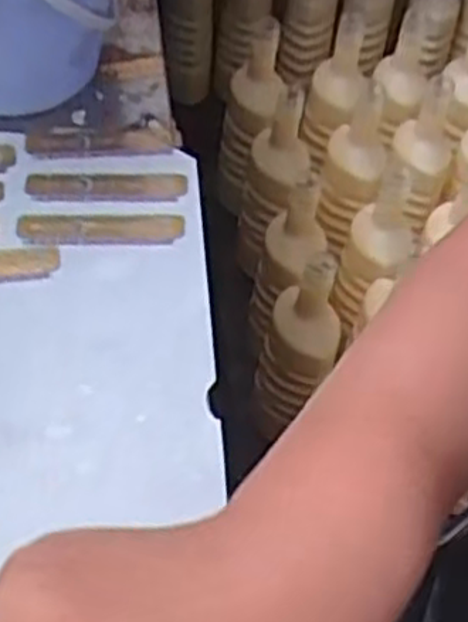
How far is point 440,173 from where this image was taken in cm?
119.0

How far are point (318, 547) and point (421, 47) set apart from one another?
1.237 m

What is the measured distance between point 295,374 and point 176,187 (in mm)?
441

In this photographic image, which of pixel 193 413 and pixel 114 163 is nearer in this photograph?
pixel 193 413

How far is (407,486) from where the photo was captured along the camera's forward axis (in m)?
0.257

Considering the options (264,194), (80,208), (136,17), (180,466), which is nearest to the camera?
(180,466)

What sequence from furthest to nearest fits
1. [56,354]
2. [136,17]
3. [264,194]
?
[264,194] → [136,17] → [56,354]

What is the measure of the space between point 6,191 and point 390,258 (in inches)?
22.52

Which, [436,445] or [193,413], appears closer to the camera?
[436,445]

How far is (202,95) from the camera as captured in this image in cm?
148.8

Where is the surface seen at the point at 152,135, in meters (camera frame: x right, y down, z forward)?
(-0.050, -0.104, 0.582)

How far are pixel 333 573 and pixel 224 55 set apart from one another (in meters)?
1.295

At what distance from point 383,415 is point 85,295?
263 mm

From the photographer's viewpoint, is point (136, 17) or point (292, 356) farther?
point (292, 356)

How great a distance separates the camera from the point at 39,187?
54.8 centimetres

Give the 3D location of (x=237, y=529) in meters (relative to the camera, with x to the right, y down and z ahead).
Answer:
(0.001, 0.058, 0.242)

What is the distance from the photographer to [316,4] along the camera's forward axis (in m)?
1.415

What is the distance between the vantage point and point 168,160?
57.0 centimetres

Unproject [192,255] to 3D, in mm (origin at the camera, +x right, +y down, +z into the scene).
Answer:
(-23, -29, 522)

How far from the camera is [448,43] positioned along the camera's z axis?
1.437 meters

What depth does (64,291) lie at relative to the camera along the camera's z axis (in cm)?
50.3

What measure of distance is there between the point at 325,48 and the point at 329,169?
385 mm

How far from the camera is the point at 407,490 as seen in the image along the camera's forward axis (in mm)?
256
